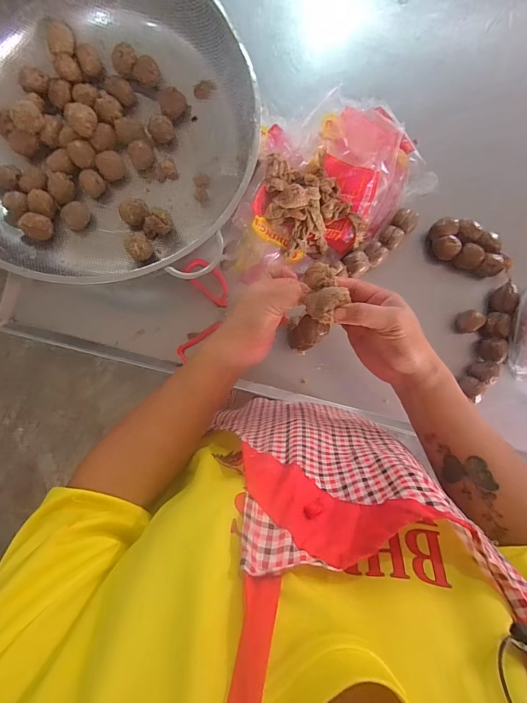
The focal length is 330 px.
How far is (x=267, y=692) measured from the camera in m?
0.14

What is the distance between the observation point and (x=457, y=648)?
0.540ft

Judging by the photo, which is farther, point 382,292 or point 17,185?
point 17,185

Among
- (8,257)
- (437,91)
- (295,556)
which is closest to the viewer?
(295,556)

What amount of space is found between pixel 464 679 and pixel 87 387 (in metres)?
1.33

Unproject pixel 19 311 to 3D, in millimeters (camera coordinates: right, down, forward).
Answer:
(-348, -57, 472)

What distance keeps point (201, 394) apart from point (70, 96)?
45.5cm

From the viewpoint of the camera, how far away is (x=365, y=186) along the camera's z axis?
1.501 ft

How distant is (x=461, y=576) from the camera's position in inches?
7.64

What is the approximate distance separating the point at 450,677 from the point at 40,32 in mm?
741

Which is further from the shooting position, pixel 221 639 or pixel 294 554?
pixel 294 554

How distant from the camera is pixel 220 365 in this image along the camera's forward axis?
0.33 metres

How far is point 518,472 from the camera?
0.985 ft

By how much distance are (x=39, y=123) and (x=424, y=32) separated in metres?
0.58

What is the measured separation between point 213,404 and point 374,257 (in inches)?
12.09

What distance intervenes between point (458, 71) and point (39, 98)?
0.62 meters

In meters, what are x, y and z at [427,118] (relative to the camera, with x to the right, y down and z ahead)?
(0.252, -0.358, 0.509)

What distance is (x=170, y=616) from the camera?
0.530 ft

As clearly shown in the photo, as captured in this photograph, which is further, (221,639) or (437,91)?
(437,91)

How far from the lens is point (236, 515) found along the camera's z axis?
0.21m

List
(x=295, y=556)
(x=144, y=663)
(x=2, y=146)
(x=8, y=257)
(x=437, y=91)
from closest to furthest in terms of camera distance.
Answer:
(x=144, y=663), (x=295, y=556), (x=8, y=257), (x=2, y=146), (x=437, y=91)

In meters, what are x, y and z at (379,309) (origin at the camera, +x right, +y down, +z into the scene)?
(0.106, -0.038, 0.302)

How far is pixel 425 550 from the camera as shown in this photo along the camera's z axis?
0.674ft
